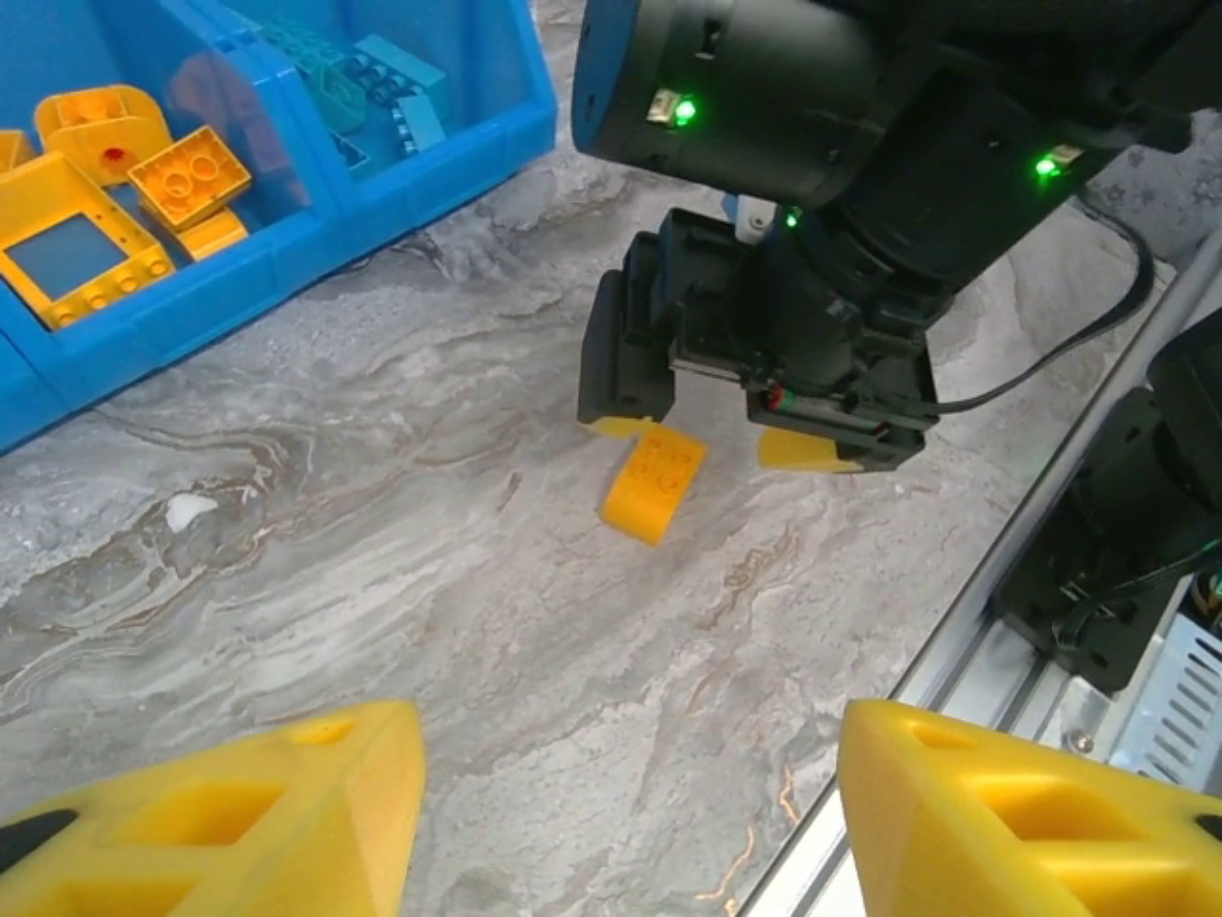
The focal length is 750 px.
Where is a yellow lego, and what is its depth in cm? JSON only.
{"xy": [184, 186], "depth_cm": 38.4}
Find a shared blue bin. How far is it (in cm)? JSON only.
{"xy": [340, 190], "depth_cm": 37.4}
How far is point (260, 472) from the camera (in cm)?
35.9
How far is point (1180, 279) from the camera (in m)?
0.529
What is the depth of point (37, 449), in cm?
34.9
